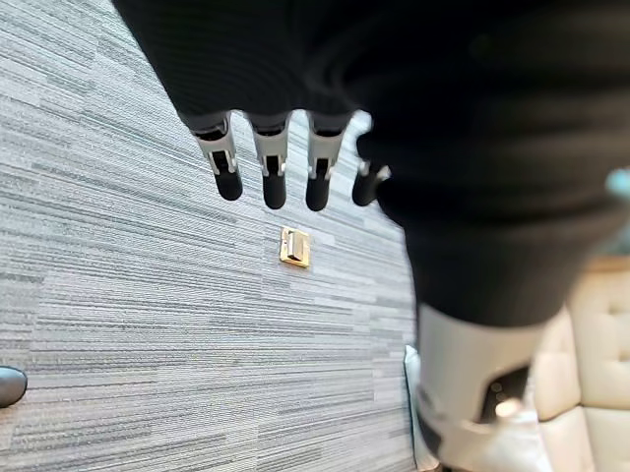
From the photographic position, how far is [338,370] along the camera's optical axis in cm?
94.7

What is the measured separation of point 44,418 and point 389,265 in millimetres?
1030

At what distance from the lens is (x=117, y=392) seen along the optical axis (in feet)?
1.873

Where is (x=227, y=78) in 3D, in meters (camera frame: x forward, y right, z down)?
(0.079, -0.024, -0.045)

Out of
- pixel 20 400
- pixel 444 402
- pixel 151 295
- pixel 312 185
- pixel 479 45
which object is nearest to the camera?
pixel 479 45

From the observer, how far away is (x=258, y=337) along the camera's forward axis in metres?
0.783

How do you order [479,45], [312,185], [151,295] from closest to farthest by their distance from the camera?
1. [479,45]
2. [312,185]
3. [151,295]

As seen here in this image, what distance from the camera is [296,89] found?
0.271 feet

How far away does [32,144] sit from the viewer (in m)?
0.547

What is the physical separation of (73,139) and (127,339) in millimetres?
396

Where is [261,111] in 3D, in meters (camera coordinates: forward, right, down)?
(0.092, -0.018, -0.043)

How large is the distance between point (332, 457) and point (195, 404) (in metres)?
0.455

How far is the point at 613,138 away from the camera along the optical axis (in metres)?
0.047

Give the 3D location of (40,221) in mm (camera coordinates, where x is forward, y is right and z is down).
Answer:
(538, -487, -57)

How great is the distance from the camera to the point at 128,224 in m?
0.628

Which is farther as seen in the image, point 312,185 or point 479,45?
point 312,185

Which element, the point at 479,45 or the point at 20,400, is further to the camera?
the point at 20,400

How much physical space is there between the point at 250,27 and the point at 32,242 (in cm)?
66.4

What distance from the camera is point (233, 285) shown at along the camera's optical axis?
0.760m

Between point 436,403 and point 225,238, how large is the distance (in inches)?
29.19

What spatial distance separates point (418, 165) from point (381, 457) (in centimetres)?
119.5

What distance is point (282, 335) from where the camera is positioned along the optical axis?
829 mm
